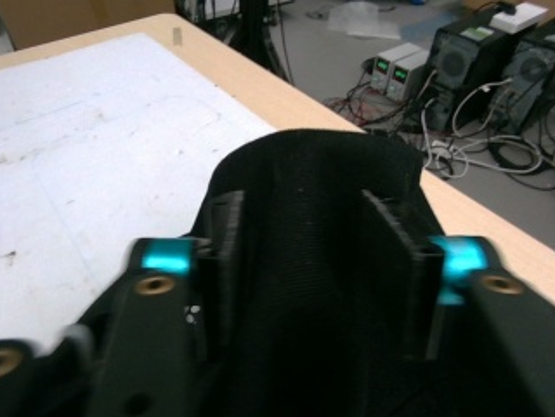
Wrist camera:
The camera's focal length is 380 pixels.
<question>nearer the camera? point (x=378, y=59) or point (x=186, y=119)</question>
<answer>Point (x=186, y=119)</answer>
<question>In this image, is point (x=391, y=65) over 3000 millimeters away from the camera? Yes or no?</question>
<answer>No</answer>
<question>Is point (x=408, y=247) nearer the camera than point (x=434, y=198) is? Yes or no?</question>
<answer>Yes</answer>
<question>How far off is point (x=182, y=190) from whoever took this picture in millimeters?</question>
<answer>~308 millimeters</answer>
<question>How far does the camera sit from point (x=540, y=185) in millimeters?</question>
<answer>~1286 millimeters</answer>
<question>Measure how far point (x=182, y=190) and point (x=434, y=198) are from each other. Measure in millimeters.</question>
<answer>~210 millimeters</answer>
